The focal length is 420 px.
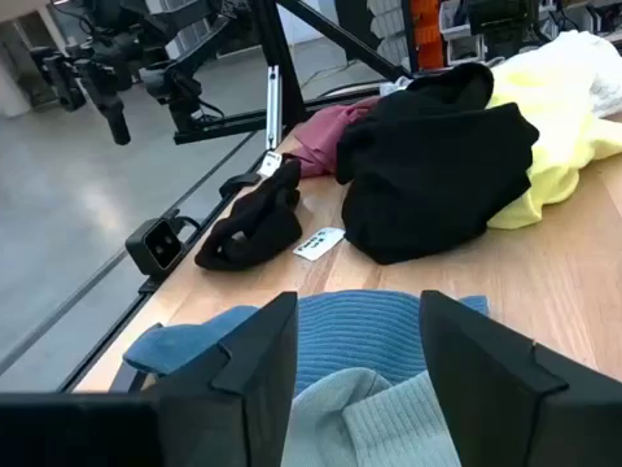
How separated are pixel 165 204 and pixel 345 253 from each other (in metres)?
2.675

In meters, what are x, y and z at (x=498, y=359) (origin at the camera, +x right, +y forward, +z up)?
(0.031, 0.068, -0.021)

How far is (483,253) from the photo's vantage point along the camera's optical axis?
340 mm

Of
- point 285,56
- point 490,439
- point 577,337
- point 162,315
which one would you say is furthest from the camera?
point 285,56

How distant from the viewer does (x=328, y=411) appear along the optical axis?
229mm

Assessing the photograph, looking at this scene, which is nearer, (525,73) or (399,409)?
(399,409)

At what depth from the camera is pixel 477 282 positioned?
1.036 ft

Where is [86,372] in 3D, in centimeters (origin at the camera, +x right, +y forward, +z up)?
(-18.9, 35.2, -11.7)

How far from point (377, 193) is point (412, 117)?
0.239ft

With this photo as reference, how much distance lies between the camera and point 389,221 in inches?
13.90

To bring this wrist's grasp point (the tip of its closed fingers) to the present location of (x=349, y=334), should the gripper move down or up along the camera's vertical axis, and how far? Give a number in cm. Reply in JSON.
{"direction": "down", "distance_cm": 4.7}

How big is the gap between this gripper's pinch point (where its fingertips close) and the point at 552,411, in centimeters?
5.8

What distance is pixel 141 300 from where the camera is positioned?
1.389 ft

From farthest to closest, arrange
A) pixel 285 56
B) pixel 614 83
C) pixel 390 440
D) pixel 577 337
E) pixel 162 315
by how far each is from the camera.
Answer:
pixel 285 56 > pixel 614 83 > pixel 162 315 > pixel 577 337 > pixel 390 440

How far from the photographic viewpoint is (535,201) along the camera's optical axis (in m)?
0.338

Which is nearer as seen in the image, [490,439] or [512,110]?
[490,439]

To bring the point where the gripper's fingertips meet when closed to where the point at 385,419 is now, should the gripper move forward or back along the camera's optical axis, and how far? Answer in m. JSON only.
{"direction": "forward", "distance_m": 0.114}

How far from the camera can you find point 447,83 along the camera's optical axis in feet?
1.264

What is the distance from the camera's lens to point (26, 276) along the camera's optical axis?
249.4 centimetres

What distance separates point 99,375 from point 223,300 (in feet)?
0.383

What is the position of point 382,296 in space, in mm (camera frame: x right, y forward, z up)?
(50, 292, -44)

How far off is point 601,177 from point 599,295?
0.532ft

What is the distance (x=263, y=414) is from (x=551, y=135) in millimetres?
370

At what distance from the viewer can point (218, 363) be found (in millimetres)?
67

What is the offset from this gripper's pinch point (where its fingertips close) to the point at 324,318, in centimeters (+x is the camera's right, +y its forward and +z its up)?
(-0.3, 18.1, -3.9)

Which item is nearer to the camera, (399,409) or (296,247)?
(399,409)

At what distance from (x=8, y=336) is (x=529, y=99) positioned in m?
2.380
